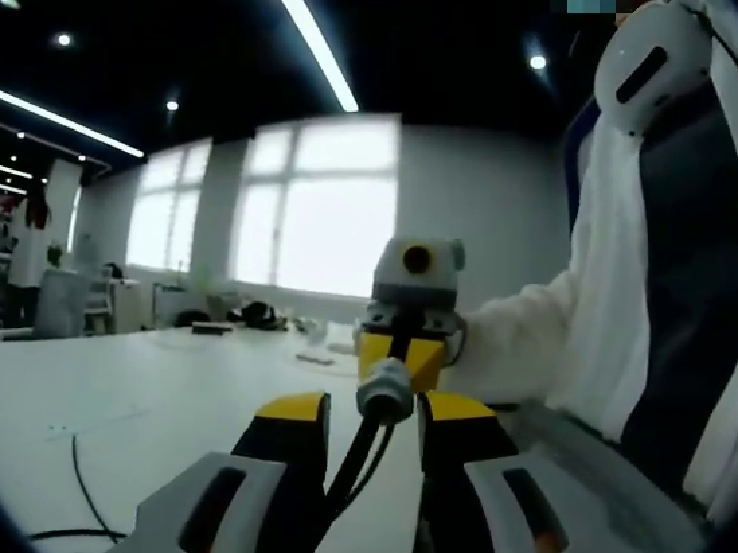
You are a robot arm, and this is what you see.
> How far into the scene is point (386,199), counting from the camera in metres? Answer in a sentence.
Seen from the camera, point (386,199) lies at a depth of 2.44 m.
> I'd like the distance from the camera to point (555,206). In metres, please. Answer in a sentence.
Along the camera's viewing axis, point (555,206) is 2.13 m out.
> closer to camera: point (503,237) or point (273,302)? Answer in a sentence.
Of point (503,237) and point (273,302), nearest the camera position is point (503,237).
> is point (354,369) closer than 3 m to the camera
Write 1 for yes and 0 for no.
1
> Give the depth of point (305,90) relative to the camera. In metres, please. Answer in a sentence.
From where the picture was taken, point (305,90) is about 2.39 m away.
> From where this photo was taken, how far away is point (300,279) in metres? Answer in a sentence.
The estimated depth of point (300,279) from the camera is 2.56 m.
